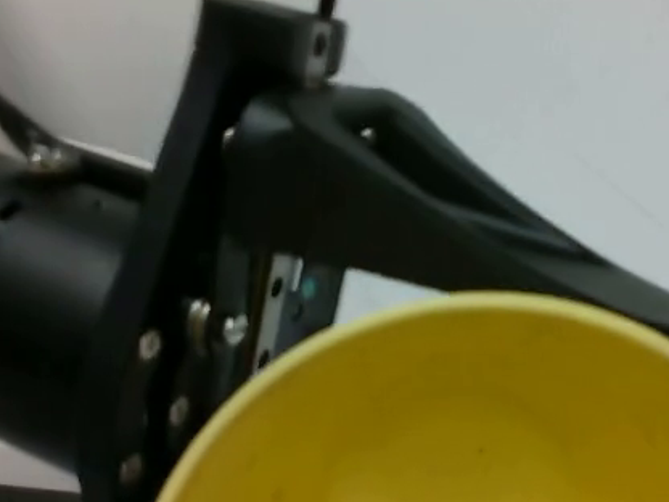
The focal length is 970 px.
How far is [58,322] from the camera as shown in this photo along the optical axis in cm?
17.7

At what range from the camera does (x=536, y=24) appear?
65.7 centimetres

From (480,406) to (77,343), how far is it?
75mm

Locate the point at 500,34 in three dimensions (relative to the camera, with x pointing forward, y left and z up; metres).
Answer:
(0.682, -0.116, 0.150)

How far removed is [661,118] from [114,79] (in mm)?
585

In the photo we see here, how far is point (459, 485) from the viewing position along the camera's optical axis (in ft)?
0.499

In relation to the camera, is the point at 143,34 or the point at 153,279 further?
the point at 143,34

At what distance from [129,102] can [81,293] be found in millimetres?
854

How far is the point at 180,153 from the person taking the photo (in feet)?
0.518

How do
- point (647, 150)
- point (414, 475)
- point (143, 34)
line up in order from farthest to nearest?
point (143, 34) → point (647, 150) → point (414, 475)

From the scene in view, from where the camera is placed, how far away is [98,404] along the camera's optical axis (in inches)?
6.38

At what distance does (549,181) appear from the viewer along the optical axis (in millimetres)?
648

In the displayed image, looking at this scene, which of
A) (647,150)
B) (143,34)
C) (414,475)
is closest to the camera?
(414,475)

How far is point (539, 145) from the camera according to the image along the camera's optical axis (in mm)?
655

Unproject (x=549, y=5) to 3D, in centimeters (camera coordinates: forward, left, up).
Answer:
(65.0, -14.2, 16.2)

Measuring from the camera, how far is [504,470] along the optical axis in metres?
0.150

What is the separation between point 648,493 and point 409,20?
25.58 inches

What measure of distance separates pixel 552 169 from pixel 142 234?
0.520 m

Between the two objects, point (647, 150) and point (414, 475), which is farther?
point (647, 150)

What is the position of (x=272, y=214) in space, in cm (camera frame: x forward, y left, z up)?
(16.3, 1.0, 0.6)

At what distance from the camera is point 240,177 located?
6.35 inches

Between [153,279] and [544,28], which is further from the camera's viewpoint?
[544,28]
